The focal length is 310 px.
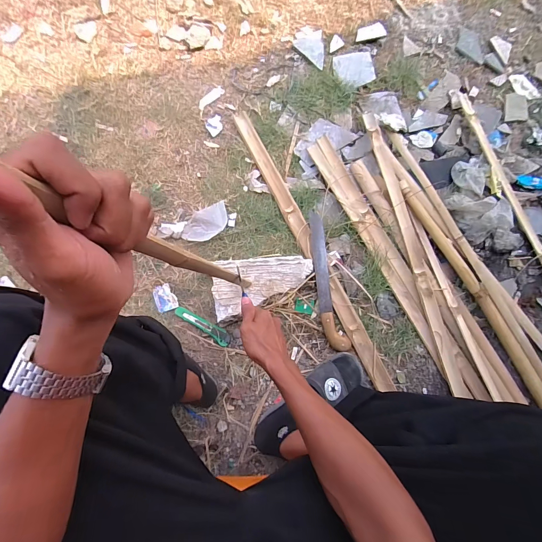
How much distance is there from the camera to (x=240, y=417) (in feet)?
2.127

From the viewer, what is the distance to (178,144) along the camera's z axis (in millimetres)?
840

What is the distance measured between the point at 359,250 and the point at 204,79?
0.626 metres

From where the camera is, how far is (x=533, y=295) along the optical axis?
724mm

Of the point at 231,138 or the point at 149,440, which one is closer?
the point at 149,440

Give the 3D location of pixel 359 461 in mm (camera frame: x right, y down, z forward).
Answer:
(89, 193, 291)

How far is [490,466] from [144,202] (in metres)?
0.400

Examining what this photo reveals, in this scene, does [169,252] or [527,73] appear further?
[527,73]

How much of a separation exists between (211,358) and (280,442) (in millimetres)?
248

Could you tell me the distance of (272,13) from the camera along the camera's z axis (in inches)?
37.30

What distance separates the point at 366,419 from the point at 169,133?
2.648ft

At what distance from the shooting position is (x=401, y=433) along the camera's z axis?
0.363 meters

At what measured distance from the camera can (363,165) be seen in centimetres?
79.7

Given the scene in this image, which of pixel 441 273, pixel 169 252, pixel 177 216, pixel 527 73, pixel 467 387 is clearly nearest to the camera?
pixel 169 252

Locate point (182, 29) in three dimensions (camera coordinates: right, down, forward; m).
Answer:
(-0.240, -0.662, 0.933)

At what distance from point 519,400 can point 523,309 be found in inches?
8.57

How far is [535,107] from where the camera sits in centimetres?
87.2

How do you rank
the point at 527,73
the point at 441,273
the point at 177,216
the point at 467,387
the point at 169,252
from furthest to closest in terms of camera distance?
the point at 527,73 > the point at 177,216 > the point at 441,273 > the point at 467,387 > the point at 169,252

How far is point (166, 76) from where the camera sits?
89.6 cm

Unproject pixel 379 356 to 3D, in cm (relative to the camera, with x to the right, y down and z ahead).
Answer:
(24.5, 19.6, 67.0)

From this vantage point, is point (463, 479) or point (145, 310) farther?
point (145, 310)

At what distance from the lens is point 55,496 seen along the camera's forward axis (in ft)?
0.699

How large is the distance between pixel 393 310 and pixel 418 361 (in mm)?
126
